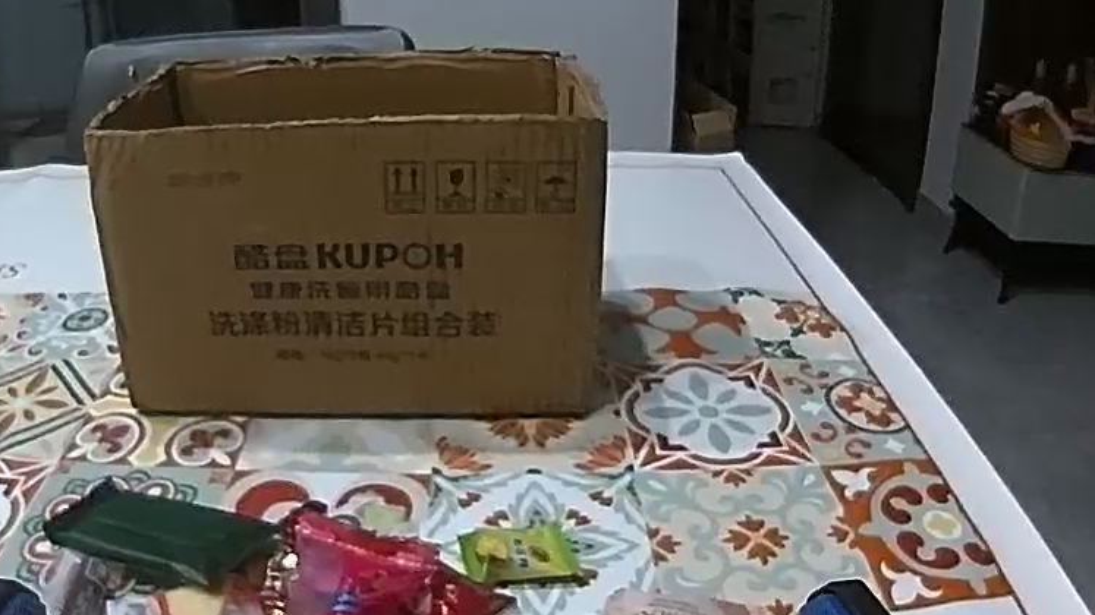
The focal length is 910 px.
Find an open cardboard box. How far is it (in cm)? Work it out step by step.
Location: (359, 246)
Opposite edges: (96, 234), (606, 234)
Span in pixels = 606 - 96 = 510 px
Actual span: about 23.2 cm
Depth = focal length * actual span / span in pixels = 910 * 23.2 / 510 = 41.4 cm
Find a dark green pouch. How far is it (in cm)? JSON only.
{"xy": [157, 535], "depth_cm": 34.4}
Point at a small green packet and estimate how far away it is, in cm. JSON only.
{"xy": [524, 557], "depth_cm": 33.7}
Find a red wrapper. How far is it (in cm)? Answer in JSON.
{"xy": [374, 590], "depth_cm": 29.6}
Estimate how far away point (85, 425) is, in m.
0.447
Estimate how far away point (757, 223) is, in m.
0.667
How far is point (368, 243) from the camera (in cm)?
39.6
